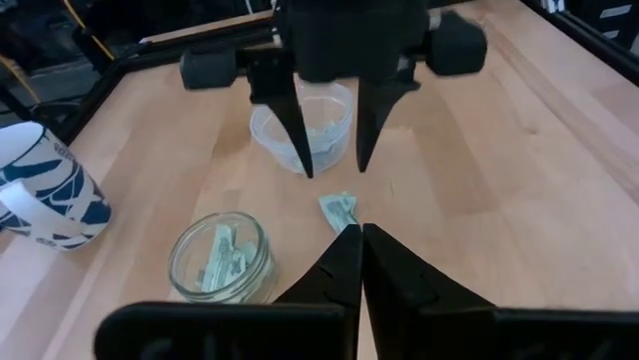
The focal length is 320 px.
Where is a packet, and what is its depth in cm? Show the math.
Location: (339, 209)
Edge pixels: (325, 217), (355, 202)
Size in pixels = √((355 − 325)² + (217 − 202)²) = 34 px
Physical size ≈ 3.0 cm
Distance from the camera = focal length × physical size ÷ size in pixels = 320 × 3.0 ÷ 34 = 28.2 cm
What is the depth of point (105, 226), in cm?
33.1
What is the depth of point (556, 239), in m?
0.235
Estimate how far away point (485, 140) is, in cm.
31.6
